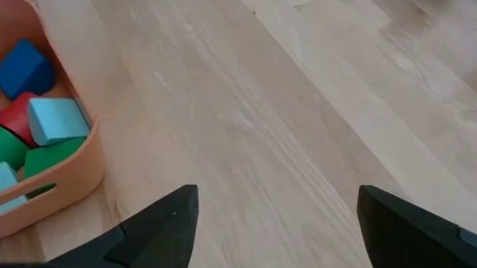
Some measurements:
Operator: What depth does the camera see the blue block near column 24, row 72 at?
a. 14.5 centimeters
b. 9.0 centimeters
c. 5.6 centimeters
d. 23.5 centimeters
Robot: d
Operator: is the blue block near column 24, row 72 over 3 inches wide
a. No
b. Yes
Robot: a
